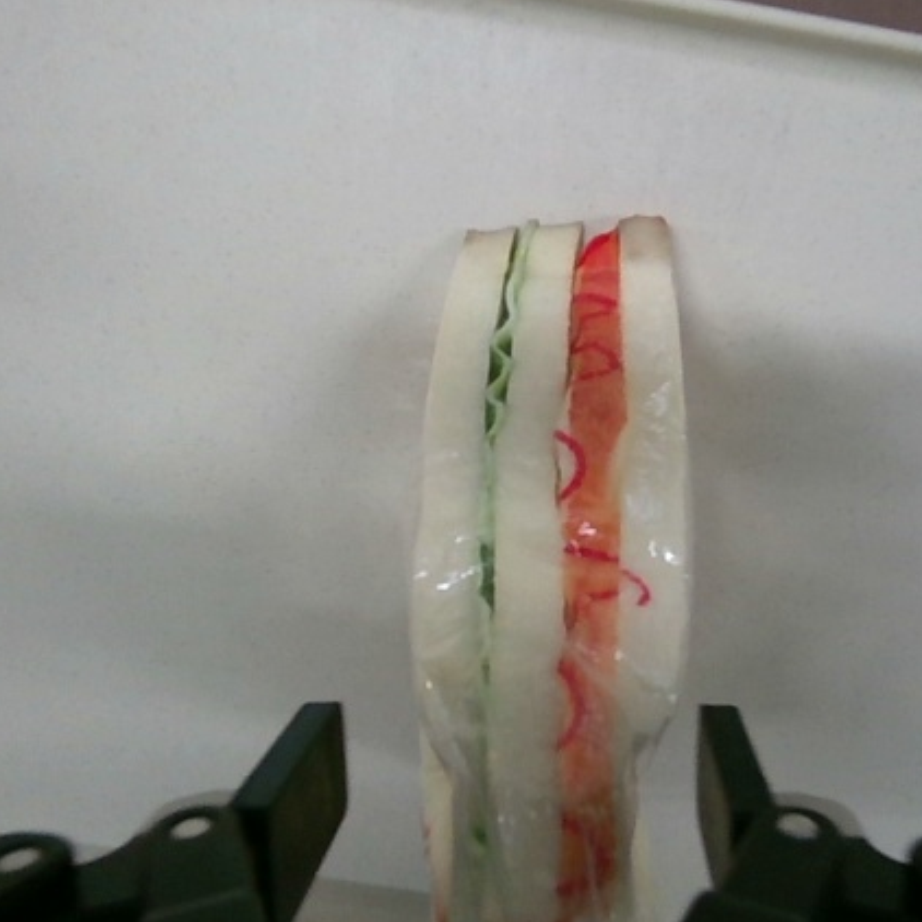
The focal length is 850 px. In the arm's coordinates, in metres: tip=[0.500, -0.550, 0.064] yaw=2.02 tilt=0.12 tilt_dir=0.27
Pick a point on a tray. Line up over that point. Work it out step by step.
Tray: pixel (193, 162)
Where the gripper would land: (526, 735)
Gap right in the picture ≈ -0.078 m
Gap up in the picture ≈ 0.108 m
Picture right, in the arm's axes = (cos(yaw), sin(yaw)) = (cos(2.02), sin(2.02)) = (-0.434, 0.901)
Picture up, in the arm's axes = (-sin(yaw), cos(yaw)) = (-0.901, -0.434)
Move = gap right * picture right + gap up * picture up = -0.078 * (-0.434, 0.901) + 0.108 * (-0.901, -0.434) = (-0.063, -0.117) m
New position = tip + move = (0.500, -0.550) + (-0.063, -0.117) = (0.437, -0.667) m
Distance to move = sqrt((-0.063)^2 + (-0.117)^2) = 0.133 m
Lined up already (within 0.02 m)? 0.133 >= 0.02, so no
